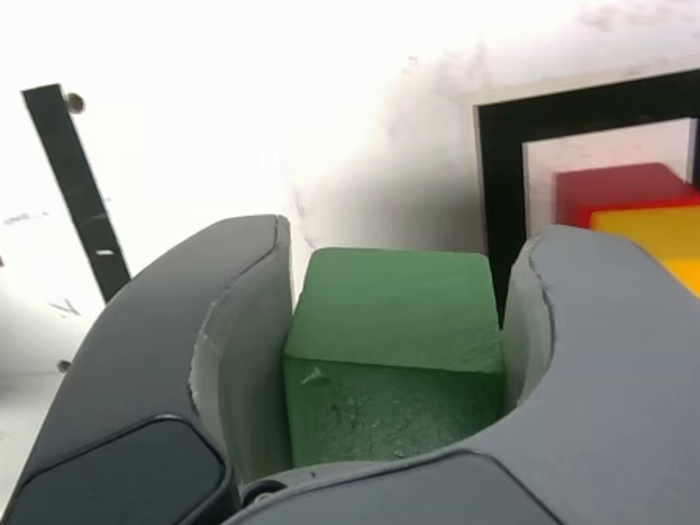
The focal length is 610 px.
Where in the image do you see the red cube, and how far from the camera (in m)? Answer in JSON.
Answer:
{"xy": [624, 191], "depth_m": 0.233}

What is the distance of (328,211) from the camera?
0.898 feet

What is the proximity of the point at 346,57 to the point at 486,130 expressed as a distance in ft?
0.209

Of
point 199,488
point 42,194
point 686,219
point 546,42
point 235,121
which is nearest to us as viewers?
point 199,488

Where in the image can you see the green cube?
[394, 357]

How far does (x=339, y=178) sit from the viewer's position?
0.266 meters

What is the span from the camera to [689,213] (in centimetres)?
21.3

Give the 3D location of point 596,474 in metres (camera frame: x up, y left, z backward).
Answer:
(-0.020, -0.024, -0.061)

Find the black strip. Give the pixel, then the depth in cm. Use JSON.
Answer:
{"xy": [77, 191], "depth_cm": 27.7}

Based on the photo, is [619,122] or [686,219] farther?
[619,122]

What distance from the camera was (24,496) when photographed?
64mm

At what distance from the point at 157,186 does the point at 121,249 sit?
0.131 feet

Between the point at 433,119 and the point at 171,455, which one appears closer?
the point at 171,455

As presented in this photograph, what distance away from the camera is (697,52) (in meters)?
0.236

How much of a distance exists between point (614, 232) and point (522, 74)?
74 millimetres

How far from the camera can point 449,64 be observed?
0.798 feet

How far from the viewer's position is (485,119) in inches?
9.90

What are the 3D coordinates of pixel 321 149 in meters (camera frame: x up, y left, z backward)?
(0.048, 0.013, -0.261)

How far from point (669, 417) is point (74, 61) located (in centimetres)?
25.9

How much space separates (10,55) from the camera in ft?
0.824
